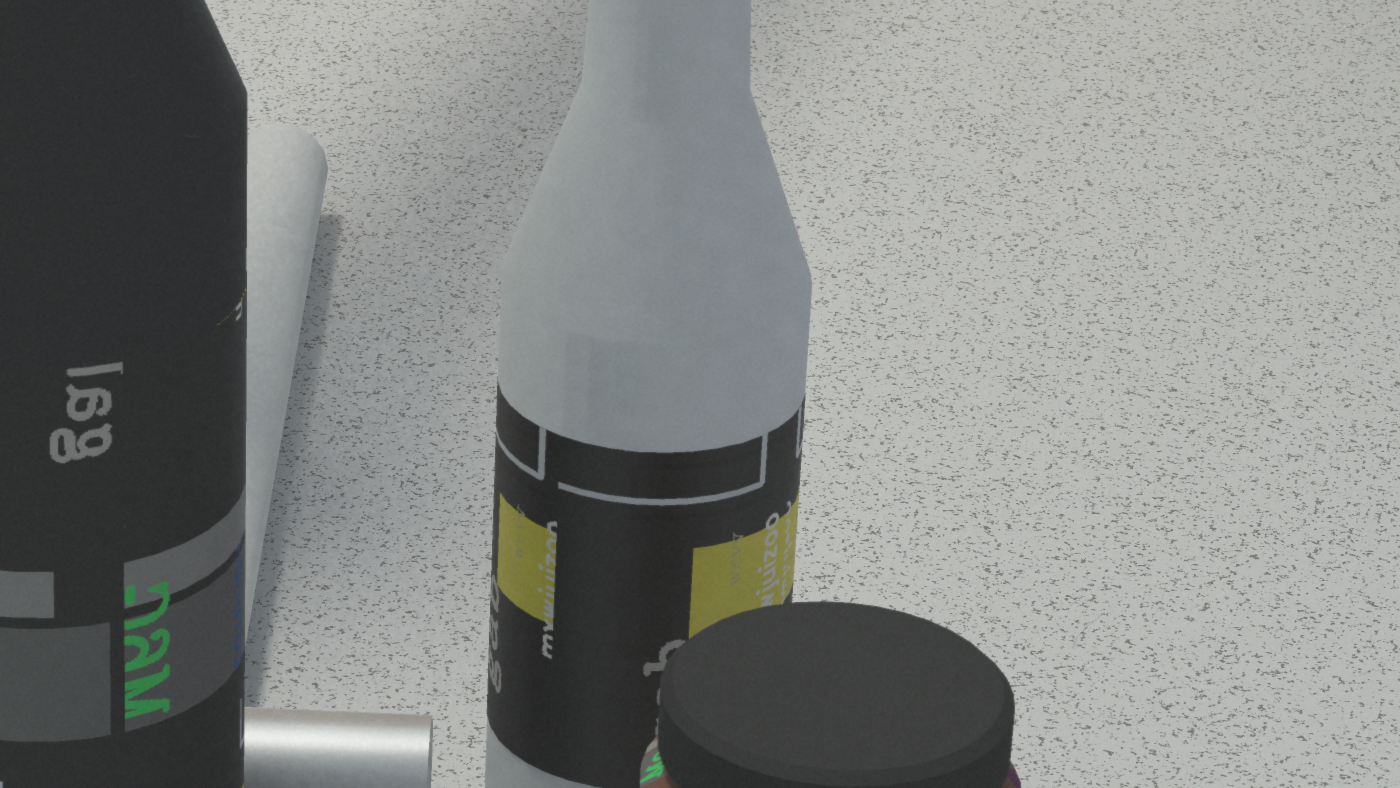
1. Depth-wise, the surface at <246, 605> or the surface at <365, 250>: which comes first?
surface at <246, 605>
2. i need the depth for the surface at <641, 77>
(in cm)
88.9
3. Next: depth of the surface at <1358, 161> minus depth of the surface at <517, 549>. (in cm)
40.1
